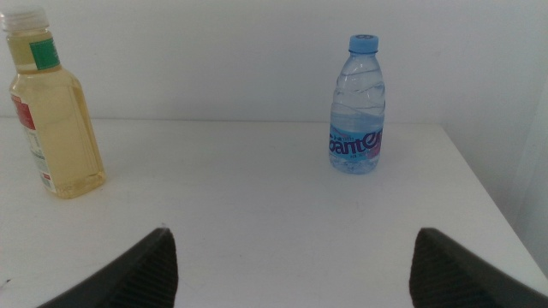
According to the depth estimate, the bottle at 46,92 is 39.2 cm from the camera.
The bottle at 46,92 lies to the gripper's left.
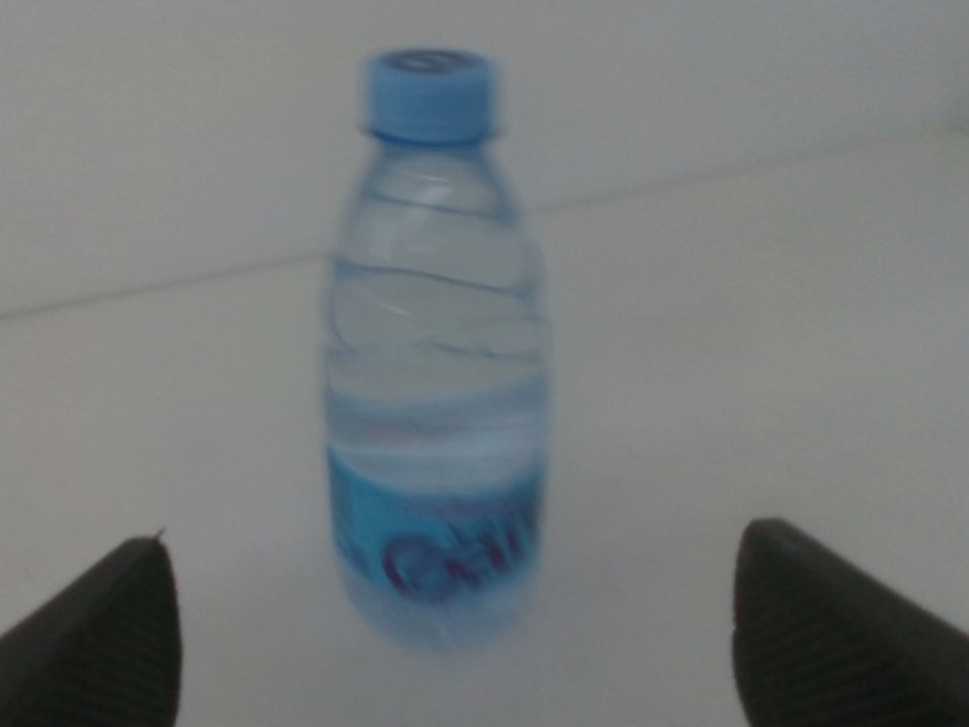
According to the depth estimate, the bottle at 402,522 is 25.0 cm from the camera.
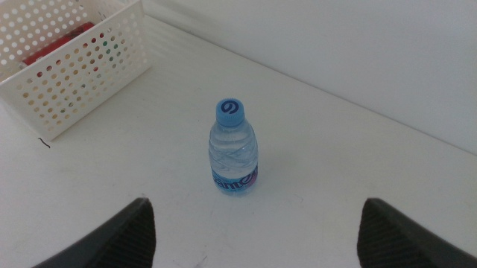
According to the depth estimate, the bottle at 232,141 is 39.7 cm from the camera.
